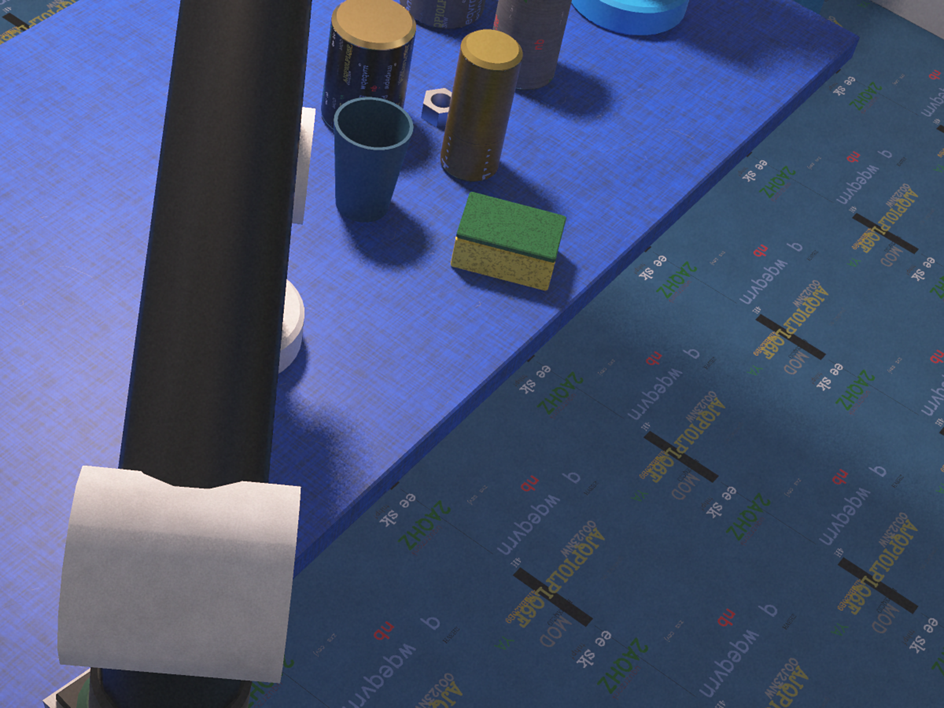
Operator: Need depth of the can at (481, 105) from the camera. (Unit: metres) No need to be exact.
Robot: 1.5 m
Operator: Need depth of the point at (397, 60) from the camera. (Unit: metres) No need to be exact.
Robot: 1.5 m
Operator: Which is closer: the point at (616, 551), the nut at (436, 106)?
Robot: the nut at (436, 106)
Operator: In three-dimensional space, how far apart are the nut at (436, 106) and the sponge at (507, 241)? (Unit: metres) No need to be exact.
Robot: 0.2 m
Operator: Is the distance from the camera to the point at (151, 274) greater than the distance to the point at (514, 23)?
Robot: nope
